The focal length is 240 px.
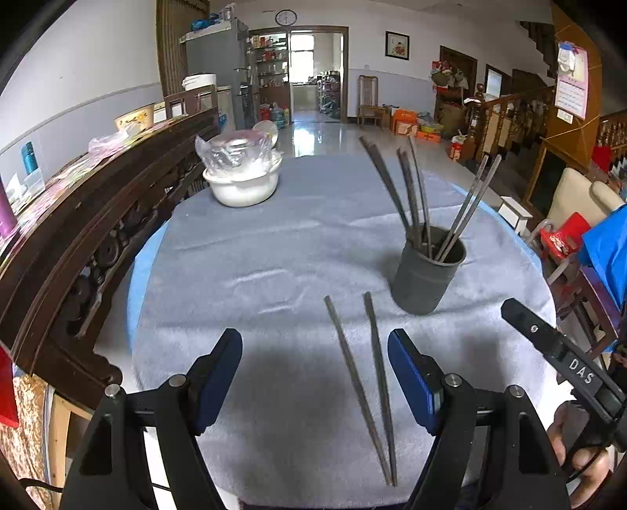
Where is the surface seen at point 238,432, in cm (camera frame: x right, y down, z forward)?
(-7.8, 17.3, 20.3)

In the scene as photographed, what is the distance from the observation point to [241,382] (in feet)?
0.811

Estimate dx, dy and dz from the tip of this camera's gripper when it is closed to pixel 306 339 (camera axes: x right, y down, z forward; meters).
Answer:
(-0.007, 0.052, 0.160)

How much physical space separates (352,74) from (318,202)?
4474 mm

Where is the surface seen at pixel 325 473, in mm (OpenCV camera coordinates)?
(13, 201, 173)

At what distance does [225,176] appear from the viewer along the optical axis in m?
0.452

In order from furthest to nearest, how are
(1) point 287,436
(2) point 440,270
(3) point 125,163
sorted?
(3) point 125,163 > (2) point 440,270 > (1) point 287,436

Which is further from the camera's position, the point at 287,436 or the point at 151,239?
the point at 151,239

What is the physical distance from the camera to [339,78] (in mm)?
3653

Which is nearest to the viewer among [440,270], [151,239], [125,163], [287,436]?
[287,436]

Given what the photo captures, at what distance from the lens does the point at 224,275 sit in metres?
0.370

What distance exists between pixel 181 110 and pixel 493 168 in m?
1.739

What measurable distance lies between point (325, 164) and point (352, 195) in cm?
22.1

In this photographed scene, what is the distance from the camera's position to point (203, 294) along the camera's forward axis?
342 millimetres

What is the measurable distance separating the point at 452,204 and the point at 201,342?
2.055 feet

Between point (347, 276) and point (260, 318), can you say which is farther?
point (347, 276)

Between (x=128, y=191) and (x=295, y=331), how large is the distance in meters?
0.442

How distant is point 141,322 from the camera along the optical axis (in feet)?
0.978

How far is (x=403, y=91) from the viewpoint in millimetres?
3427

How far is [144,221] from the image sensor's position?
45.8cm

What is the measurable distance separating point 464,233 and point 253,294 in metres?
0.448

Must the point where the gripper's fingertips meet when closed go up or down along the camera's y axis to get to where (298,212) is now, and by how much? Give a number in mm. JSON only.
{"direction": "up", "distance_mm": 154}

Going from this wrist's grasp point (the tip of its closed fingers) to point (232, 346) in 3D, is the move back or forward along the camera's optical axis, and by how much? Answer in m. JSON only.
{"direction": "back", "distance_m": 0.029}

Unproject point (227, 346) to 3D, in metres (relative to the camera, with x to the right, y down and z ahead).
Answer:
(-0.037, 0.034, 0.097)

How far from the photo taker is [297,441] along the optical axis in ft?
0.657

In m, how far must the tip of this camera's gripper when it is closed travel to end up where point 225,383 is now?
0.057

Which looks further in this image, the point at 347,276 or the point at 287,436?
the point at 347,276
